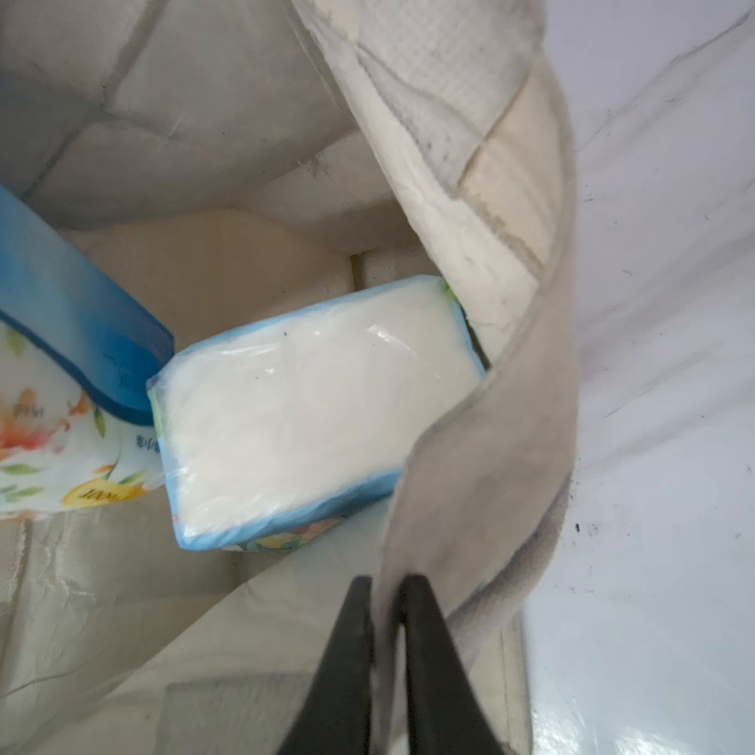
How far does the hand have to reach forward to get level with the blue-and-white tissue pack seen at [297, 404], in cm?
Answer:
4.2 centimeters.
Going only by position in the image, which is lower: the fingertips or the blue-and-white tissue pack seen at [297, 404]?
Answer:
The fingertips are lower in the image.
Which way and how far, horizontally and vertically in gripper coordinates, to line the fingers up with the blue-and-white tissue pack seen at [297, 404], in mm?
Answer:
Move the gripper 27 millimeters to the left and 23 millimeters up.
